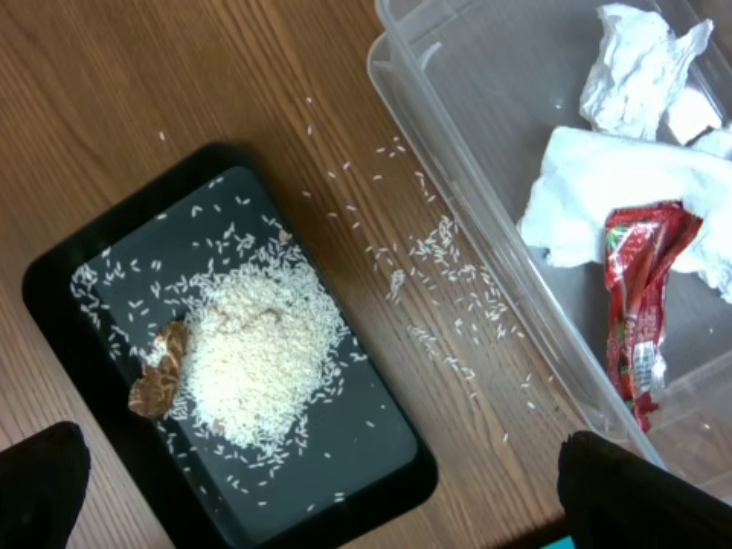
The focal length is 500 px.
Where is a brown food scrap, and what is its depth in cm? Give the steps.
Position in the image: (157, 386)
Opposite edges: (143, 415), (180, 323)
Size in the image = sqrt((180 - 143)^2 + (415 - 323)^2) = 99 px
Actual size ≈ 6.9 cm
Distance from the camera = focal length * actual size / size in the image = 500 * 6.9 / 99 = 34.8 cm
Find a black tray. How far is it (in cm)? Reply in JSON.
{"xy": [377, 467], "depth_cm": 36.0}
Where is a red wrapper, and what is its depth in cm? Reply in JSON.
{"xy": [651, 231], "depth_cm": 29.5}
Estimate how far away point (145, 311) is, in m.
0.37
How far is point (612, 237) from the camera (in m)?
0.30
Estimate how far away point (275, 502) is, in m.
0.37
